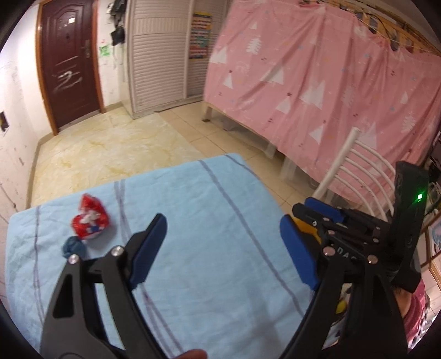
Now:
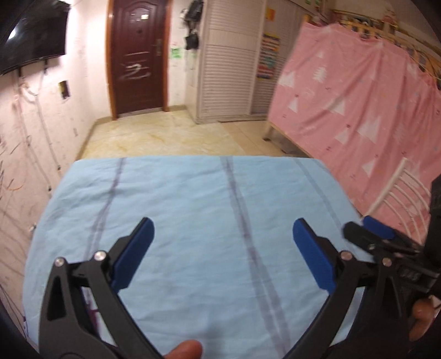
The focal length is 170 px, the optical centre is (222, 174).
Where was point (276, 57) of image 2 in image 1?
[209, 34]
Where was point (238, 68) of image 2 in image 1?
[168, 53]
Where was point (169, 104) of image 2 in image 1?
[105, 104]
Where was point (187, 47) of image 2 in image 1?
[113, 43]
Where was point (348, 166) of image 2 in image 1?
[294, 135]
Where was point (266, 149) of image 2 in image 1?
[206, 131]
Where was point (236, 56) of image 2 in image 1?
[164, 42]
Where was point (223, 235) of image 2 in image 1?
hidden
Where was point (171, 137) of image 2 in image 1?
[110, 140]
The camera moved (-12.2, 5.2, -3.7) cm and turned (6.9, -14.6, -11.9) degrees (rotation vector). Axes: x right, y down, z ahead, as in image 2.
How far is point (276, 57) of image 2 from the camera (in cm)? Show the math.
Same point in image 1: (209, 34)
Lens distortion: too large to triangulate
Depth: about 190.3 cm
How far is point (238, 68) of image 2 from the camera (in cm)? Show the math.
Same point in image 1: (168, 53)
Lens distortion: too large to triangulate
Depth: about 181.9 cm
